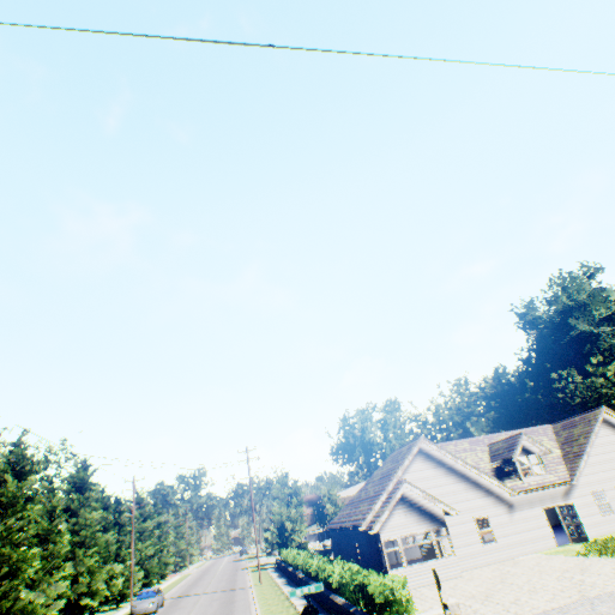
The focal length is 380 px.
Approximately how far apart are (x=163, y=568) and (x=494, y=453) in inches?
2107

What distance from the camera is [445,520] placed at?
21.7 metres

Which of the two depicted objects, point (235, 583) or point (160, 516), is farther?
point (160, 516)

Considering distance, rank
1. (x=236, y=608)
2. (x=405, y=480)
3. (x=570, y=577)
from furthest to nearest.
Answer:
(x=236, y=608)
(x=405, y=480)
(x=570, y=577)

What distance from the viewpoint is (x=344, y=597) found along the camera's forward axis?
17.5 metres

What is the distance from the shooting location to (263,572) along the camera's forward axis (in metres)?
41.6

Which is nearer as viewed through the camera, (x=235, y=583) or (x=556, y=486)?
(x=556, y=486)

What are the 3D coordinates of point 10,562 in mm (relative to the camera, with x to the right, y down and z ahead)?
(-16011, 13885, 20113)

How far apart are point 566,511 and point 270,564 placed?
4075 cm

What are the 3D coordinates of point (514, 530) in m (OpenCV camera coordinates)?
(12.97, 14.05, 23.02)

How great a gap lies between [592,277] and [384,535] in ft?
228

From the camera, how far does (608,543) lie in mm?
20603

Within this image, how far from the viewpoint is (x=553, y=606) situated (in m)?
12.8

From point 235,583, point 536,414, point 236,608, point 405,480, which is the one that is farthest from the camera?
point 536,414

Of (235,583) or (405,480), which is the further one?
(235,583)

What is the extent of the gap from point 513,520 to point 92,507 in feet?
107

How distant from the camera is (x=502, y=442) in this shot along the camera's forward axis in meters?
27.6

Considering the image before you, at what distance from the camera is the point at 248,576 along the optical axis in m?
42.2

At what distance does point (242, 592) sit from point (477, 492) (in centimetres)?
2123

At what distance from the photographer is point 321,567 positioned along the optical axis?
21247 millimetres

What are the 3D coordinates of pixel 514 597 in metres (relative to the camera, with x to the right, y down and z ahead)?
(8.33, 11.72, 14.64)

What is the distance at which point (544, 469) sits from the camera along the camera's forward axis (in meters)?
25.6

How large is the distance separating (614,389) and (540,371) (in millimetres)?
11900
